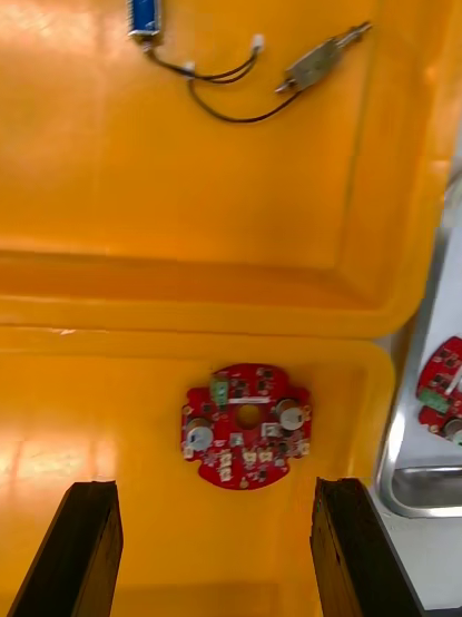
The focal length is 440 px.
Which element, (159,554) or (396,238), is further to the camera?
(159,554)

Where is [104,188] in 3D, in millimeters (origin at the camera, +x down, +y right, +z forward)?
(-70, -74, 249)

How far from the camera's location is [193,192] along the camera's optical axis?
0.26 m

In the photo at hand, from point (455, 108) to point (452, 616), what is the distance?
44.8 cm

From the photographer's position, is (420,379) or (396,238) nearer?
(396,238)

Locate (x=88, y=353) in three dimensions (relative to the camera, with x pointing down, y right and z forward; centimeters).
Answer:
(2.2, -7.0, 21.3)

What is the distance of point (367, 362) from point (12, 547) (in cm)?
28.7

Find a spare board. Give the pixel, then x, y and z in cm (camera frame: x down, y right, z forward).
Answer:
(247, 441), at (9.2, 1.1, 30.8)

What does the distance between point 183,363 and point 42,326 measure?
10.7cm

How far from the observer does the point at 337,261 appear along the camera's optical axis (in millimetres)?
284

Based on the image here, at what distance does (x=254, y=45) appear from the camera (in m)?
0.23

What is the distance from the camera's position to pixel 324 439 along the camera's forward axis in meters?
0.29

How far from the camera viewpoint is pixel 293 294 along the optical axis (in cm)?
24.0

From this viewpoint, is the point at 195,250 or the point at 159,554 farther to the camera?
the point at 159,554

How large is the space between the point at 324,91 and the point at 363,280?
11.2cm

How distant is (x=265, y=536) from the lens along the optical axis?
0.35 meters

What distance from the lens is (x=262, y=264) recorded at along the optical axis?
278 mm

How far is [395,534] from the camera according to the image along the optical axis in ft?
1.23
